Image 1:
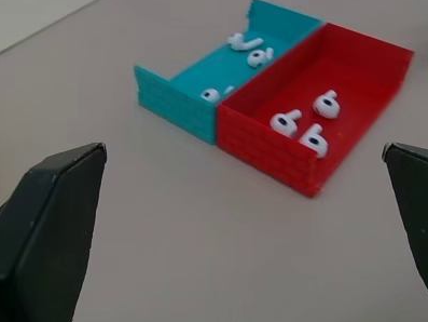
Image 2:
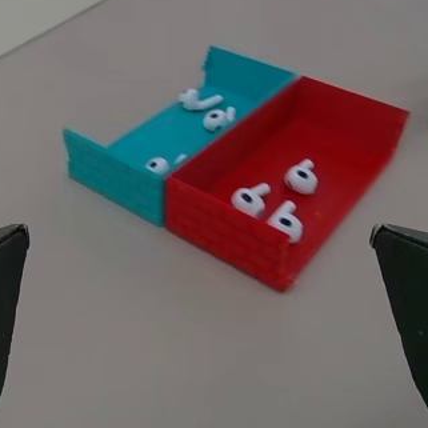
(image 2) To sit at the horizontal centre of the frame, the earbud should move left.
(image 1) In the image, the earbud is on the right.
